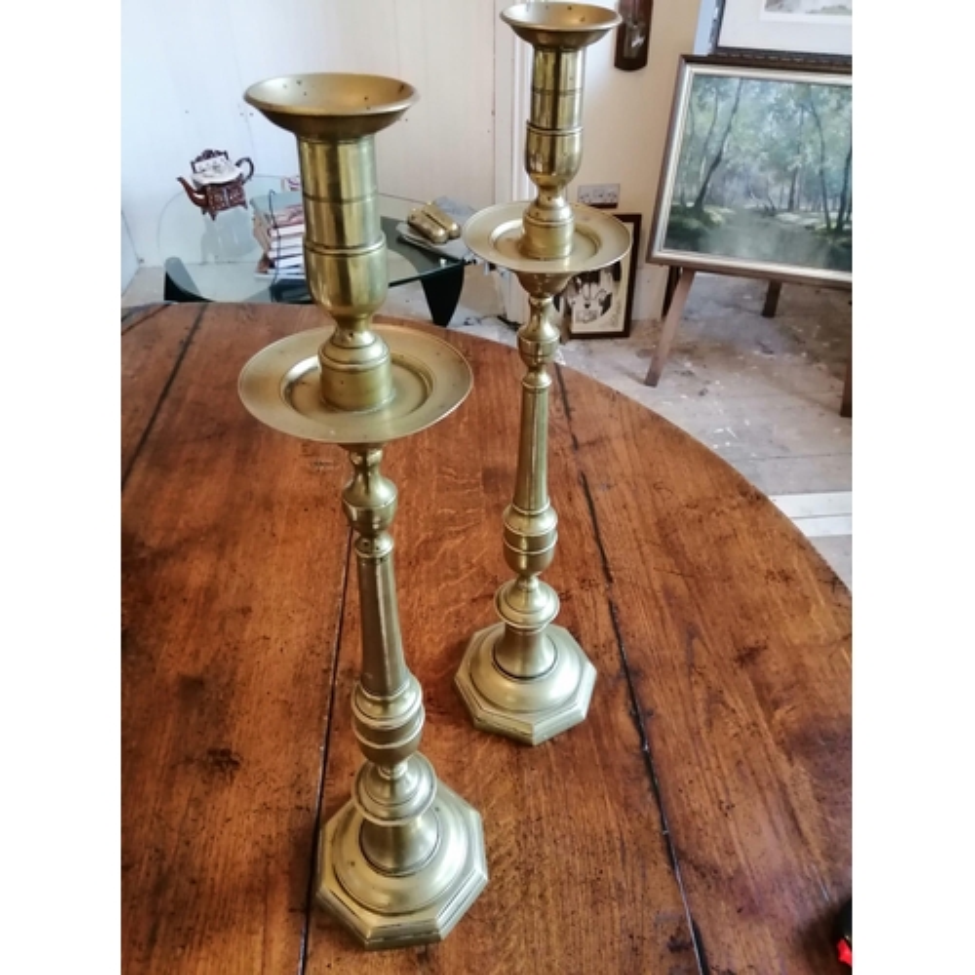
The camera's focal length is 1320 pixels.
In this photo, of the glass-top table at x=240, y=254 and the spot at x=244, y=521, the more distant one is the glass-top table at x=240, y=254.
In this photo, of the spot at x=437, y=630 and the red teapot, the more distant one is the red teapot.
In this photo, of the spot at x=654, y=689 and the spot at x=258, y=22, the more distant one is the spot at x=258, y=22.
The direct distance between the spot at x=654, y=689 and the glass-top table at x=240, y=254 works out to 7.0ft.
